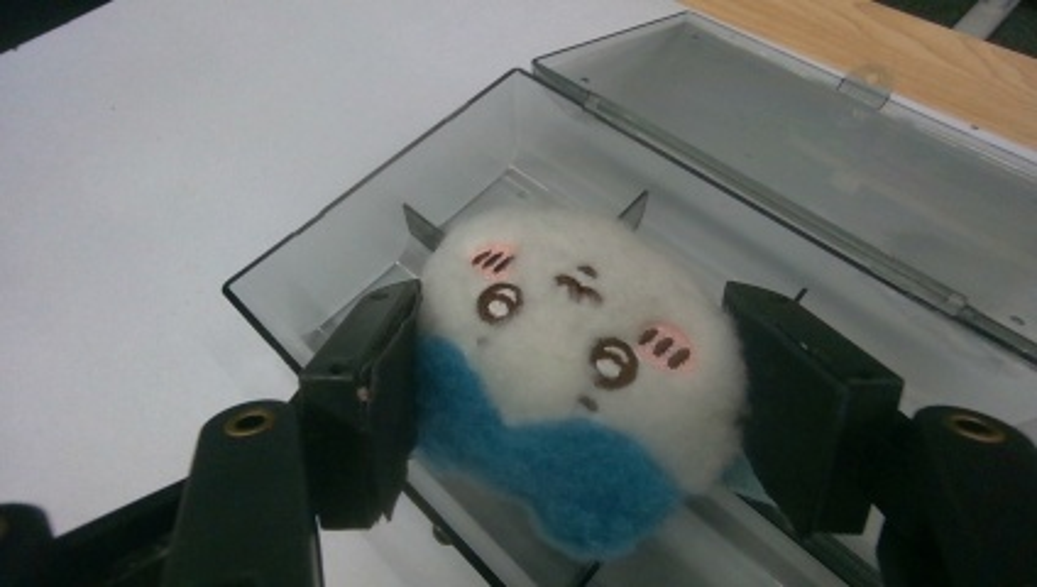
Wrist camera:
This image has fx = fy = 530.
Quick check: width of the plush toy?
Answer: 0.053 m
How far is it from the box lid at <891, 187> over to the plush toy at <580, 377>?
Answer: 0.204 m
How far does the camera sit from the plush toy?
Answer: 0.071 m
